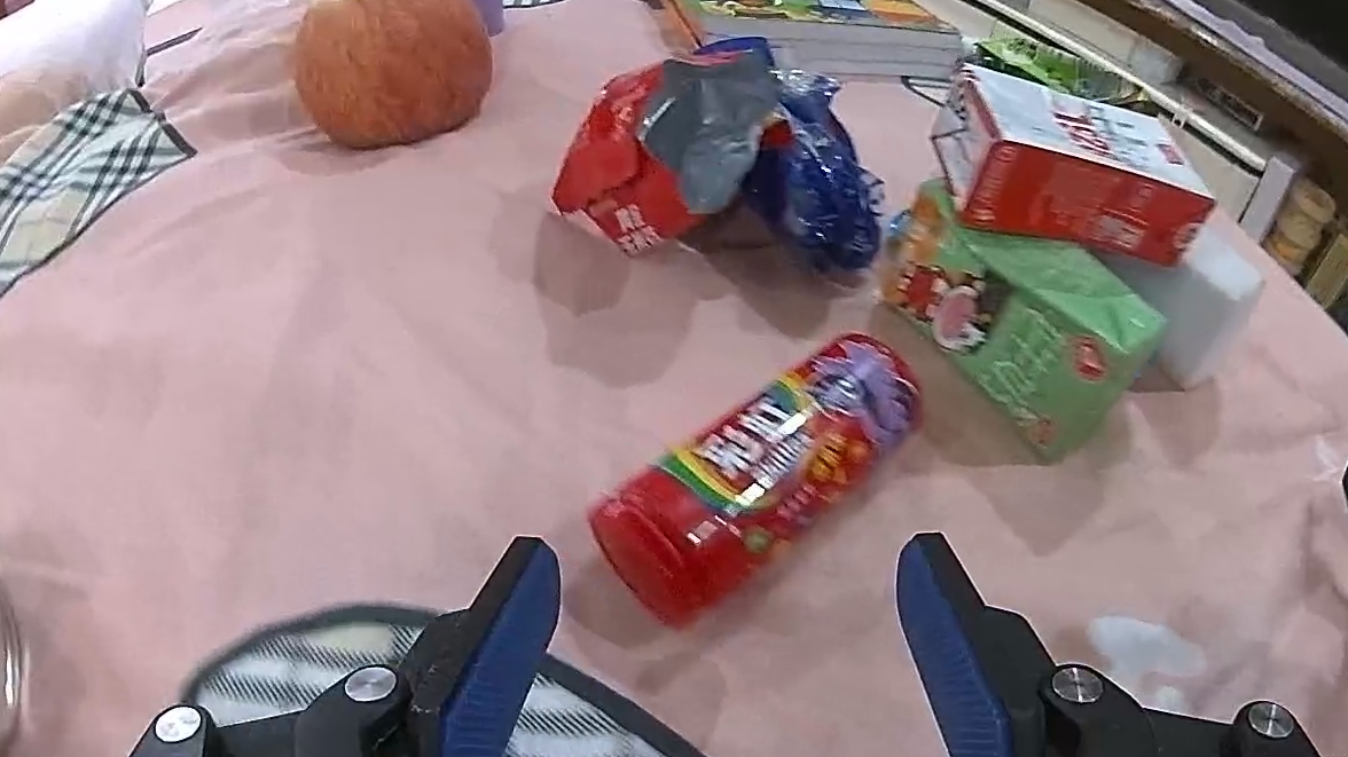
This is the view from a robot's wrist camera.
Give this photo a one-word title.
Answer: Grasping
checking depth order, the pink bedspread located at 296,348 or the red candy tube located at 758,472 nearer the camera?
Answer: The red candy tube.
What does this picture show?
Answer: A two-fingered gripper is over a pink cloth with a red tube-shaped container, some boxes, crumpled packaging and a round orange object on it.
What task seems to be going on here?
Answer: The gripper seems to be about to pick up the red container.
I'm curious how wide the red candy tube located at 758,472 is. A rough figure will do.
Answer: 3cm.
